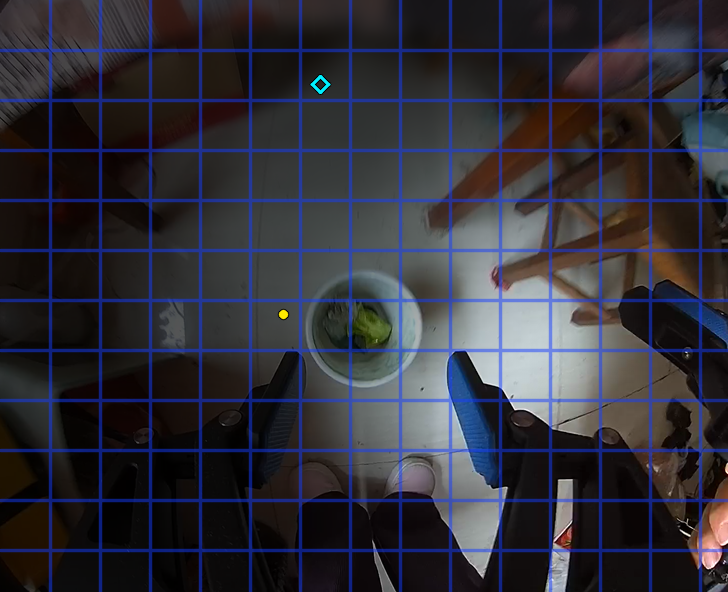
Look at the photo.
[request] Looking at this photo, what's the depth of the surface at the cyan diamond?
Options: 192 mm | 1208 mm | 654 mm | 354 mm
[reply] 654 mm
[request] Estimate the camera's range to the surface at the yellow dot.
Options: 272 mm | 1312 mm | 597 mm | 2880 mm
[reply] 597 mm
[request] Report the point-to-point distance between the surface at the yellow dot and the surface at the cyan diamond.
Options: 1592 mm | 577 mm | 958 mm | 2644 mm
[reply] 577 mm
